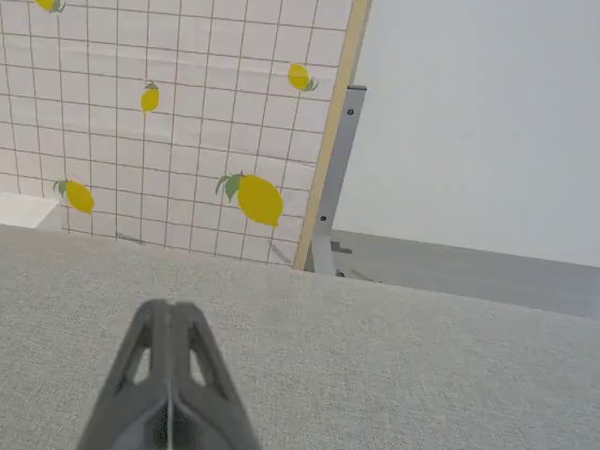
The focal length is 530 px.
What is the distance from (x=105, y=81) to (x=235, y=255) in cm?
38.9

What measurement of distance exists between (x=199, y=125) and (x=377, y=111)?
360 mm

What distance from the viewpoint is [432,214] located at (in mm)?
1185

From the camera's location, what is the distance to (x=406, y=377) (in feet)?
1.168

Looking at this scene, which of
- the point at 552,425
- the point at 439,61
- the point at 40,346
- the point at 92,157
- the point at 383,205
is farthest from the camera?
the point at 383,205

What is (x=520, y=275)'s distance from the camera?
1252 mm

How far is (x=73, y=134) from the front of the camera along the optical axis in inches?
35.18

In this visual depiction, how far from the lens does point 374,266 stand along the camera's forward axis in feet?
4.059

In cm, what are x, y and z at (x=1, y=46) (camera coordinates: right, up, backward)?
(-49.3, 30.9, -81.9)

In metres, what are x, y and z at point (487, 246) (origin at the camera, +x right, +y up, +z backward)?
(0.371, -0.047, -1.221)

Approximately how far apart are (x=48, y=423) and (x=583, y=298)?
4.094 feet

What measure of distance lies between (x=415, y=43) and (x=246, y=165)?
1.212ft

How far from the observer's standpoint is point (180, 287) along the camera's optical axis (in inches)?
15.49

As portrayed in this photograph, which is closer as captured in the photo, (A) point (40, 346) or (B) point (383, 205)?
(A) point (40, 346)

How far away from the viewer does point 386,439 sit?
11.85 inches

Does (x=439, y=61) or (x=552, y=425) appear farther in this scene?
(x=439, y=61)

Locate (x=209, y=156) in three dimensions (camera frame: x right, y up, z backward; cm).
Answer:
(-15.3, 12.0, -91.9)

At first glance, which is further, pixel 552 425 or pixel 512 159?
pixel 512 159

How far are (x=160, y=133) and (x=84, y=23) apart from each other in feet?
0.705

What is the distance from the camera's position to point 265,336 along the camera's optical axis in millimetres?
359

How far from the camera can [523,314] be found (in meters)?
0.472

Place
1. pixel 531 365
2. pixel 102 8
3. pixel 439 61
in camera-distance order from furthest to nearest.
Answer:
pixel 439 61
pixel 102 8
pixel 531 365

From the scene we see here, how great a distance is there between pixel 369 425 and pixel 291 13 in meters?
0.672
